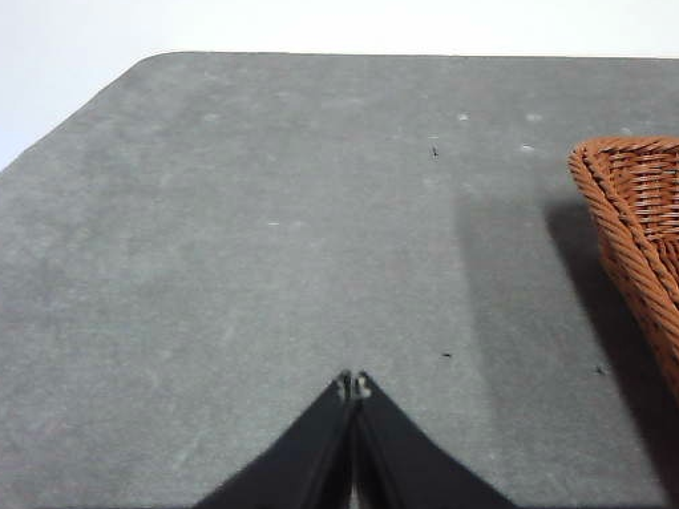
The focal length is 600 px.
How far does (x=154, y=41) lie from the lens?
731mm

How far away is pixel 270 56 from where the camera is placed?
2.397 ft

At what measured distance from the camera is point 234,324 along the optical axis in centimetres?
32.0

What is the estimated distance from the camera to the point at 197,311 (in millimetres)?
330

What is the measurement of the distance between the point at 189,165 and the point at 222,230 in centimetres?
10.6

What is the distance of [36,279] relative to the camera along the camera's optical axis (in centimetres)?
35.7

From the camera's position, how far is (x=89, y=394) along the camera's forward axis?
281 millimetres

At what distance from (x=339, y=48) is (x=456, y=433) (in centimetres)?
56.3

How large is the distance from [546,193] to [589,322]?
14.3cm

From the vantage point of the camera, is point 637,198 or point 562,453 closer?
point 562,453

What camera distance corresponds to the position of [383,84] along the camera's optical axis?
0.64 metres

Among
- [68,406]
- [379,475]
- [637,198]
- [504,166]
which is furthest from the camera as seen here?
[504,166]

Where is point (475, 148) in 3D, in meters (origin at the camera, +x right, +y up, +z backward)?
(0.113, 0.088, -0.502)

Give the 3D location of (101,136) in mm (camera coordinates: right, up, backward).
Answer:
(-205, 102, -530)

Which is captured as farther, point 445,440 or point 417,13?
point 417,13

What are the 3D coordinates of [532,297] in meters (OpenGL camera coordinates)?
(0.108, -0.024, -0.336)

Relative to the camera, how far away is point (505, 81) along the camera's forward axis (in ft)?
2.09

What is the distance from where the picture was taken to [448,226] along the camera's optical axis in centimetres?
40.0

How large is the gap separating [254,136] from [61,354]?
0.908 feet

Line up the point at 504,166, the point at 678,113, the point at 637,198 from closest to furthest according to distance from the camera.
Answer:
1. the point at 637,198
2. the point at 504,166
3. the point at 678,113

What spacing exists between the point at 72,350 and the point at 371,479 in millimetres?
250

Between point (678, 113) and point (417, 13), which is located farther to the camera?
point (417, 13)

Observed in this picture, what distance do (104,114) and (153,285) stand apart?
295 millimetres
